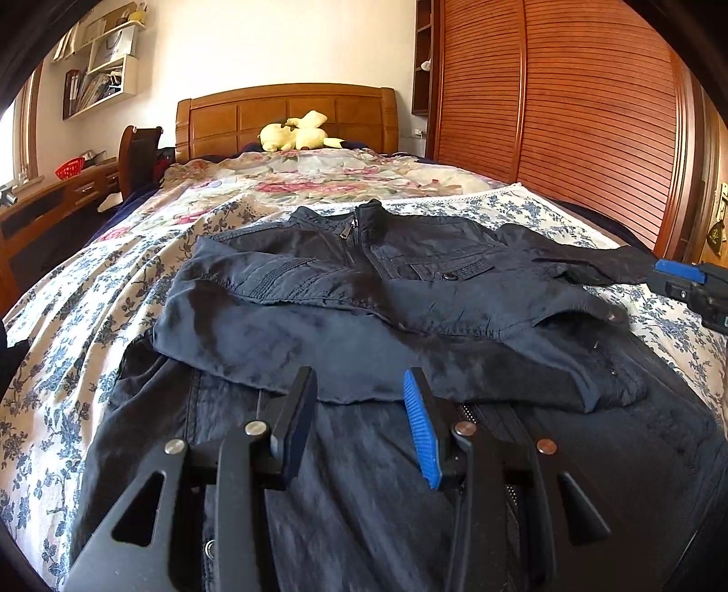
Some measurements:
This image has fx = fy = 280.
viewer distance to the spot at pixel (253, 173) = 111.3 centimetres
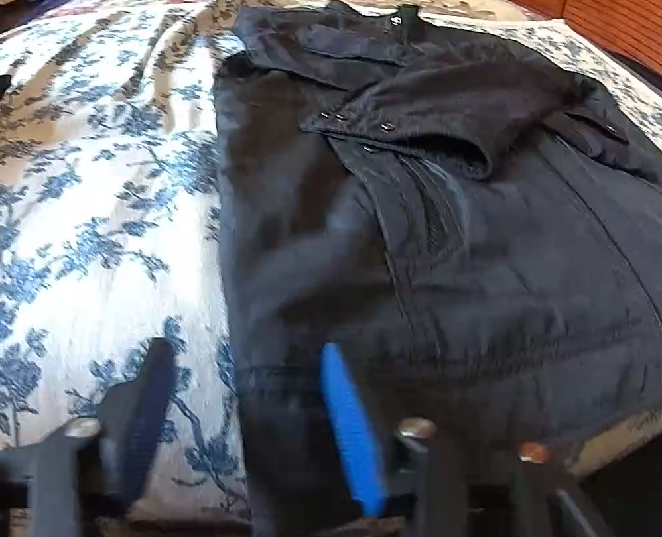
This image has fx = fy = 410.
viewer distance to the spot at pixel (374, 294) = 15.5 centimetres
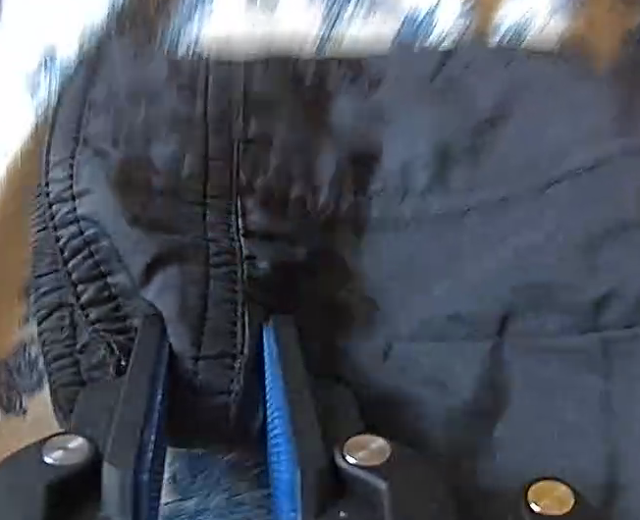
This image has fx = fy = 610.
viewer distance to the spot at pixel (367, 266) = 14.4 centimetres
